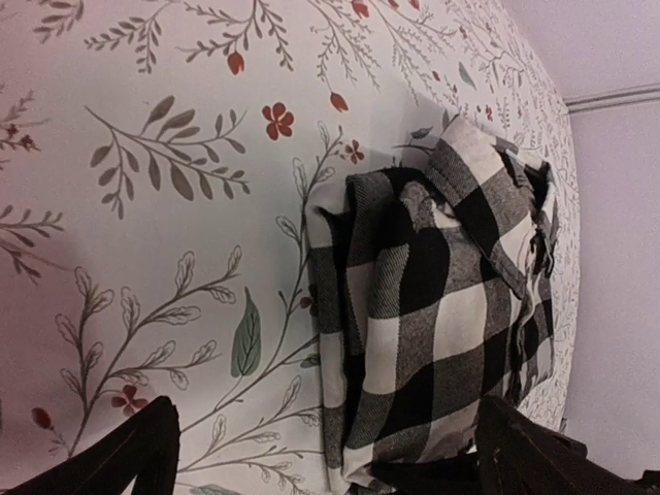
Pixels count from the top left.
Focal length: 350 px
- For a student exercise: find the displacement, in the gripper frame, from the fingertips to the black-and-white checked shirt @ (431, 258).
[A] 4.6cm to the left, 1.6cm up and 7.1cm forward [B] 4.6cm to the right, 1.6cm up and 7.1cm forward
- [B] 4.6cm to the right, 1.6cm up and 7.1cm forward
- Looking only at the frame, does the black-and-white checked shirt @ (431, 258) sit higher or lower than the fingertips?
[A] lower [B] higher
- [B] higher
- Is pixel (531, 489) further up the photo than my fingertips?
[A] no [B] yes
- [A] no
